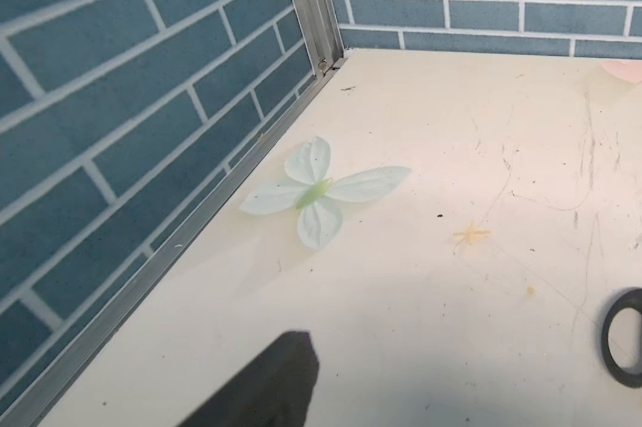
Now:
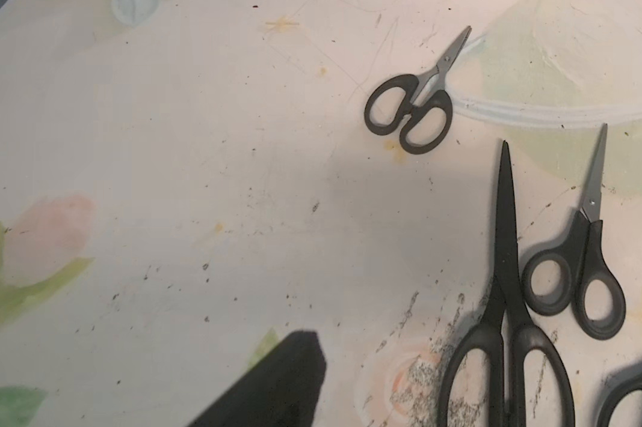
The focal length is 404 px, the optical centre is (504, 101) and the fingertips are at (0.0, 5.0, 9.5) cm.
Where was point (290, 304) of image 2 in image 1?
out of view
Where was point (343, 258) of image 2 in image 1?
out of view
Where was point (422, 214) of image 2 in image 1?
out of view
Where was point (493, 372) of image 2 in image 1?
out of view
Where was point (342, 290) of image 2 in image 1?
out of view
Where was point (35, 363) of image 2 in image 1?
out of view
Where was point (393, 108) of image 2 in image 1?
[635, 341]
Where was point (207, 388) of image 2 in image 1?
out of view
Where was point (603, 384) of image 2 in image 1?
out of view
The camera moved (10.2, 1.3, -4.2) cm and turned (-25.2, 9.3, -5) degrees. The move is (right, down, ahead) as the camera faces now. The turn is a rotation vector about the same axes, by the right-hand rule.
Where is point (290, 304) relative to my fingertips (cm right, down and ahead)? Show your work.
In image 1: out of view, so can't triangulate
Depth by eye ~ 21.8 cm
Right of the camera ~ -11.5 cm
Down from the camera ~ 10.2 cm
Offset = (right, down, depth) - fingertips = (-11.5, 10.2, 21.8) - (0.0, 5.0, 9.5) = (-11.5, 5.2, 12.3) cm
Between the fingers? no
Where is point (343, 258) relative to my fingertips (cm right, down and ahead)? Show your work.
In image 1: out of view, so can't triangulate
Depth by eye ~ 23.3 cm
Right of the camera ~ -9.3 cm
Down from the camera ~ 8.4 cm
Offset = (right, down, depth) - fingertips = (-9.3, 8.4, 23.3) - (0.0, 5.0, 9.5) = (-9.3, 3.4, 13.8) cm
Between the fingers? no
